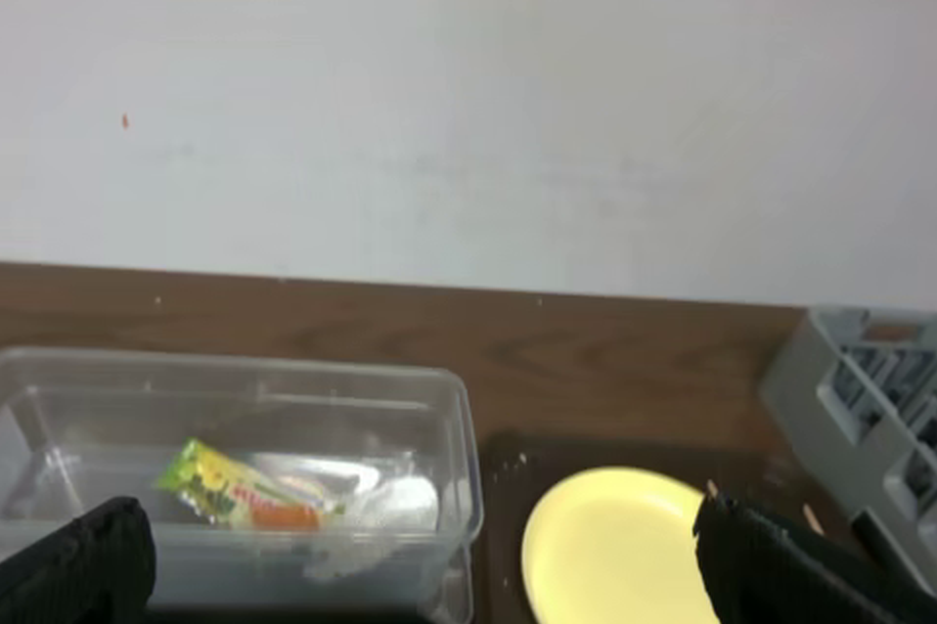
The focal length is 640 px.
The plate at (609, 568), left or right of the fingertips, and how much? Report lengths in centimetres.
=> 13.5 right
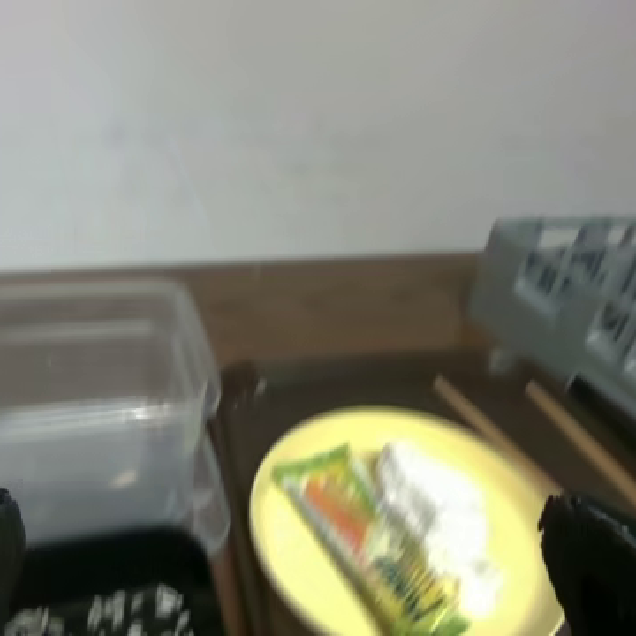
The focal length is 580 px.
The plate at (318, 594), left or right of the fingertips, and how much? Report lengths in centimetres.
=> 2.0 right
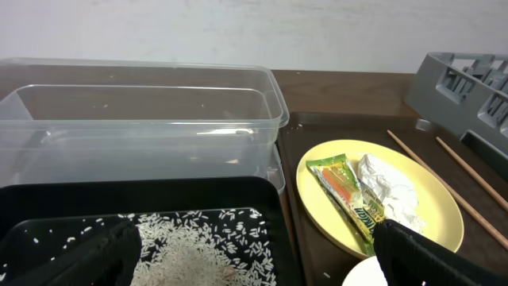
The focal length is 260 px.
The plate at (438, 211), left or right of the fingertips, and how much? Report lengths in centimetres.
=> 21.5 right
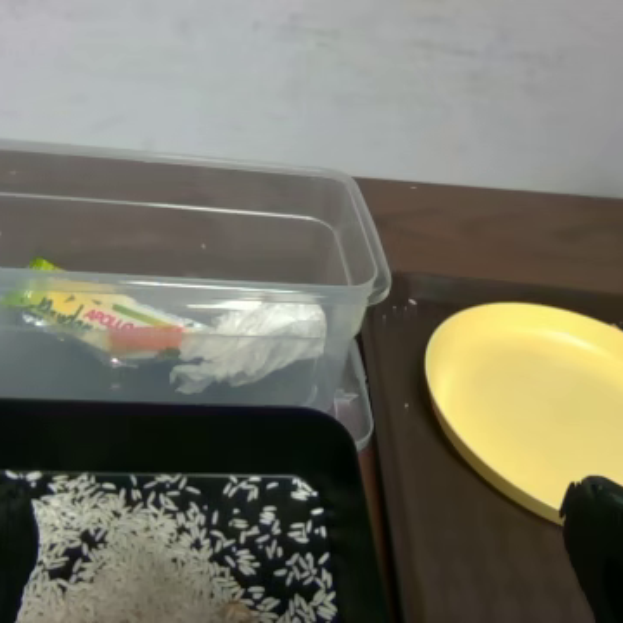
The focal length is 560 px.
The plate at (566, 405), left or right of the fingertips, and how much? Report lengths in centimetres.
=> 17.0 right
